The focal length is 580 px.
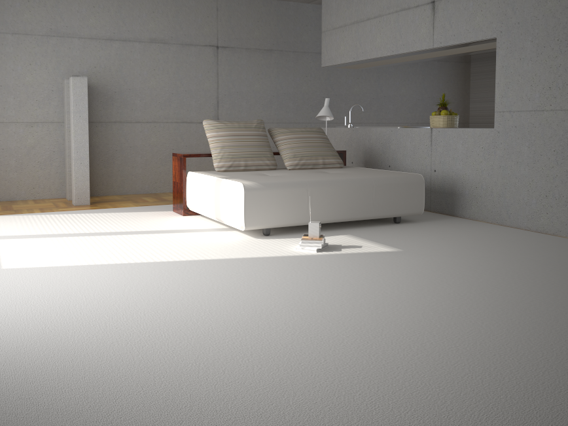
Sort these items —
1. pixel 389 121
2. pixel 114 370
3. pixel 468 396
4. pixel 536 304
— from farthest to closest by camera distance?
pixel 389 121, pixel 536 304, pixel 114 370, pixel 468 396

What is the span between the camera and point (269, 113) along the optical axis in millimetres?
9664

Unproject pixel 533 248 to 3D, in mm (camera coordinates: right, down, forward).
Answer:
(2120, 294, 5037)

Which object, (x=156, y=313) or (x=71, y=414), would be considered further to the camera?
(x=156, y=313)

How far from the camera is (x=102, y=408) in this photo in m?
2.18

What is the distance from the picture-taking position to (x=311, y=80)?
32.7 feet

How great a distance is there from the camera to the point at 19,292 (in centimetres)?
362

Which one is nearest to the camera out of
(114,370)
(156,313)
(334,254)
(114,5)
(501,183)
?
(114,370)

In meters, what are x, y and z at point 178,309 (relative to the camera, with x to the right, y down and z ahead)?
(-0.60, 0.55, 3.32)

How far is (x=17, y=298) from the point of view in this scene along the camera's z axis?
3495 mm

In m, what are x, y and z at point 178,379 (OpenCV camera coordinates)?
(-0.44, 0.68, 2.43)

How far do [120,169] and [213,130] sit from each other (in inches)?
102

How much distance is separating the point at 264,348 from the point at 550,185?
398cm

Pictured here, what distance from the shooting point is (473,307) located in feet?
11.2

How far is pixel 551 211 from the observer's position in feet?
18.5

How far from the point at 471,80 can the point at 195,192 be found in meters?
7.56

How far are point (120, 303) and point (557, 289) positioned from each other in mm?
2728

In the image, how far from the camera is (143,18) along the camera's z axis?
8.46 metres

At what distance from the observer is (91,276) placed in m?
4.02

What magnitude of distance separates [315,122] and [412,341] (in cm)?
755

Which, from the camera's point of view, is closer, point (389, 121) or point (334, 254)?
point (334, 254)

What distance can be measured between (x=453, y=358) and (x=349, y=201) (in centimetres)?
322

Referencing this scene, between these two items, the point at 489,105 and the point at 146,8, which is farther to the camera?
the point at 489,105
